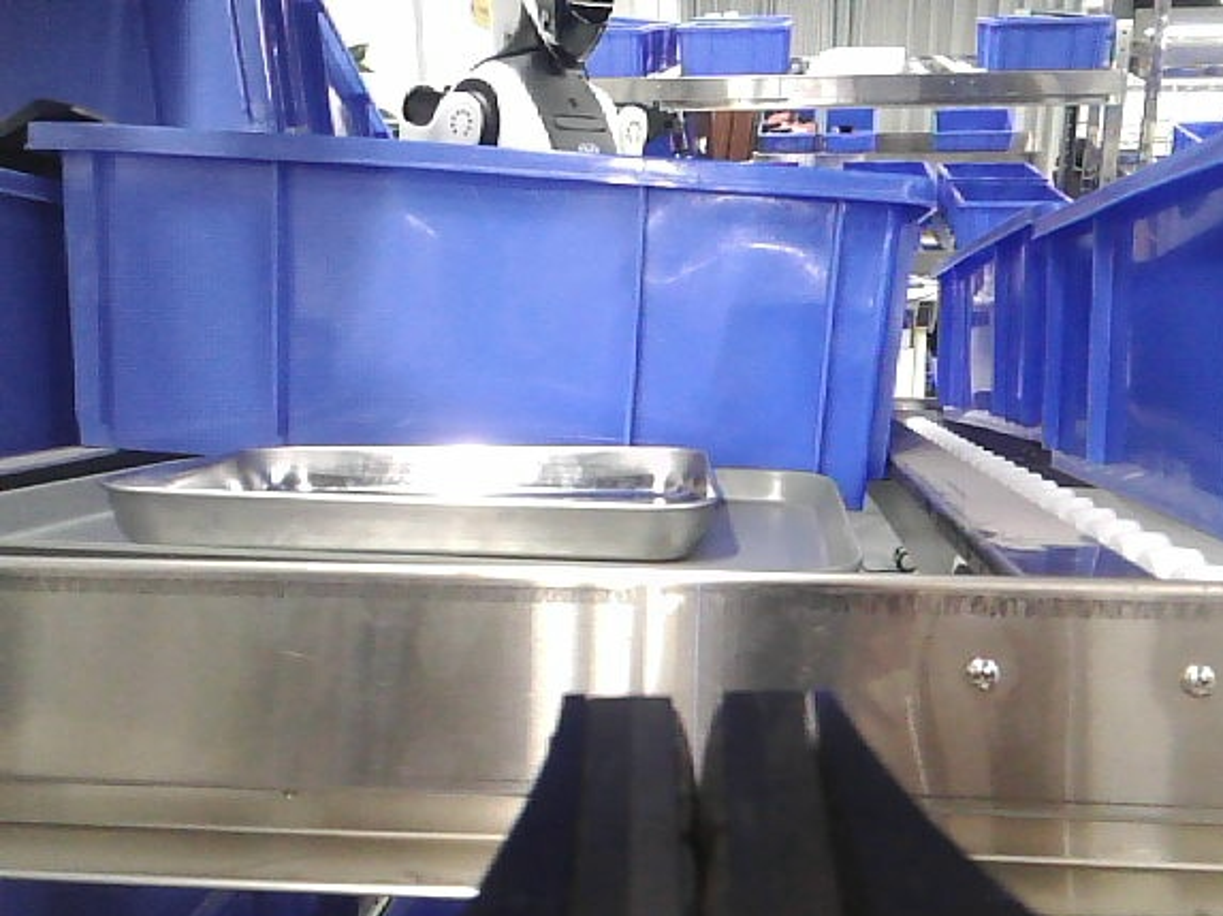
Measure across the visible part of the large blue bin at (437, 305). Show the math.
Physical size ≈ 44.0 cm
Opposite edges: (69, 277), (894, 340)
Size in pixels = √((894 − 69)² + (340 − 277)²) = 827 px
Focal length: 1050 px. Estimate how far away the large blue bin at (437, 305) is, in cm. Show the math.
Distance = focal length × physical size ÷ size in pixels = 1050 × 44.0 ÷ 827 = 55.9 cm
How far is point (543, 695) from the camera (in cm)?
28.7
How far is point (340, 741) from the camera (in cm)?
28.6
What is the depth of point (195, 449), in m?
0.57
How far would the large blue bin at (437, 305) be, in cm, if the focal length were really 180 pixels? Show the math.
Distance = focal length × physical size ÷ size in pixels = 180 × 44.0 ÷ 827 = 9.6 cm
